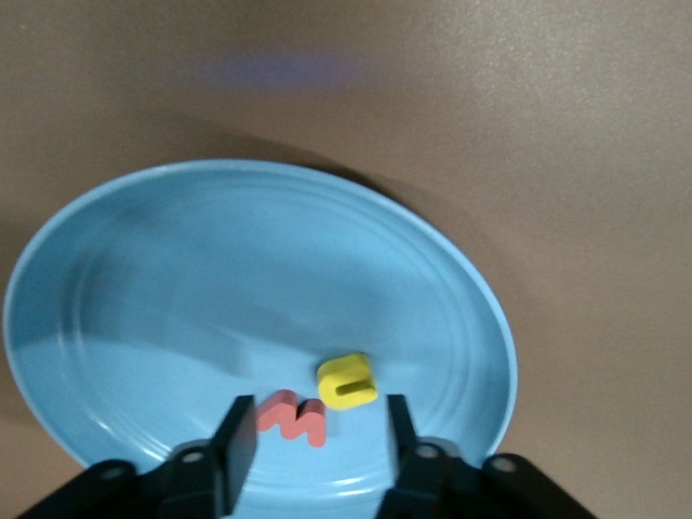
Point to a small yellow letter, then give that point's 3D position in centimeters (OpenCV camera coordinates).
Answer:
(346,382), at (-0.1, 4.9, 17.1)

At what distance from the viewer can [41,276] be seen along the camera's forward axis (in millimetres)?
147

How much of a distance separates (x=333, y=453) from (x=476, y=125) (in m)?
0.162

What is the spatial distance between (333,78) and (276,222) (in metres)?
0.050

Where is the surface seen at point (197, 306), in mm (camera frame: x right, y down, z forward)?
(-60, 18, 167)

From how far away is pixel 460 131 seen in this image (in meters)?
0.135

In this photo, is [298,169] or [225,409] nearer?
[298,169]

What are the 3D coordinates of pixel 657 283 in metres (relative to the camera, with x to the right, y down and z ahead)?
(0.118, 0.009, 0.158)

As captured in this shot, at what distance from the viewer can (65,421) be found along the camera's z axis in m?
0.183

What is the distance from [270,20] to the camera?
0.403 ft

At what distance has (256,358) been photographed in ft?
0.586

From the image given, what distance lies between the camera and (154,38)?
127 millimetres

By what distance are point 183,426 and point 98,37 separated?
16.4 cm

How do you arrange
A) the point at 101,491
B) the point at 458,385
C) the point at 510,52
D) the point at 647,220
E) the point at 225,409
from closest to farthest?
1. the point at 101,491
2. the point at 510,52
3. the point at 647,220
4. the point at 458,385
5. the point at 225,409

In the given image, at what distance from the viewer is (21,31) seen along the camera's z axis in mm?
128

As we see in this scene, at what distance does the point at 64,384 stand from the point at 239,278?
0.310 ft

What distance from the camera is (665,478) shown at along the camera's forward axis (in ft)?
0.694

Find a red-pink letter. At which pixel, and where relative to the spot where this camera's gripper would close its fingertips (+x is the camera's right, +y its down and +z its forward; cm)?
(293, 416), offset (-1.4, 1.1, 2.6)

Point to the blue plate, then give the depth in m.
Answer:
[163, 280], 0.160 m

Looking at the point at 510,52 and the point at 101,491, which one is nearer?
the point at 101,491
